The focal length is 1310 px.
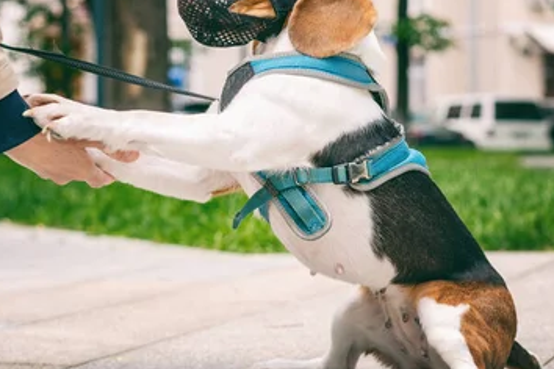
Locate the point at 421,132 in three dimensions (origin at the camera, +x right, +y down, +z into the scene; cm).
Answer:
(397, -144, 3592)

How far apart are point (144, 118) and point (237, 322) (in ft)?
7.65

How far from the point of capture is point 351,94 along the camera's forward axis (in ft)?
12.7

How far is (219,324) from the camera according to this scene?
5.87m

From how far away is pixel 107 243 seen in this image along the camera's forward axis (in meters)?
10.1

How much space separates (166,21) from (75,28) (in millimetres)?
19087

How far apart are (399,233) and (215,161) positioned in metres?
0.64

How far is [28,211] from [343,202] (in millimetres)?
8419

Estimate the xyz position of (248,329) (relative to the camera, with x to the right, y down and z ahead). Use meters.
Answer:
(-0.12, 0.63, 5.70)

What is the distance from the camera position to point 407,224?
3975mm

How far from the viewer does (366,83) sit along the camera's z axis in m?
3.92

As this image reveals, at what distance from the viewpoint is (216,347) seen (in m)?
5.21

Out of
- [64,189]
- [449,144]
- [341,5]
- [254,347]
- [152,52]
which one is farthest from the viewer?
[449,144]

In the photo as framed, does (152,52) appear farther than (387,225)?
Yes

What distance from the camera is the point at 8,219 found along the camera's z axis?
12.0 m

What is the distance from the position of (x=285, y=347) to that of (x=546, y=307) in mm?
1687

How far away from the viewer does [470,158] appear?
22.2m

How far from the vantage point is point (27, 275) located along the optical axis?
796 centimetres

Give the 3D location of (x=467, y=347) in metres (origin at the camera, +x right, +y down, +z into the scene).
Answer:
(0.56, 0.49, 3.89)

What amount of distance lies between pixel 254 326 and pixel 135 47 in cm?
1044

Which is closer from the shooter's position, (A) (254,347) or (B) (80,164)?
(B) (80,164)

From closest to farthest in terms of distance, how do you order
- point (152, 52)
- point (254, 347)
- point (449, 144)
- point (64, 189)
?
point (254, 347)
point (64, 189)
point (152, 52)
point (449, 144)

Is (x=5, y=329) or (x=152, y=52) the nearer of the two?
(x=5, y=329)
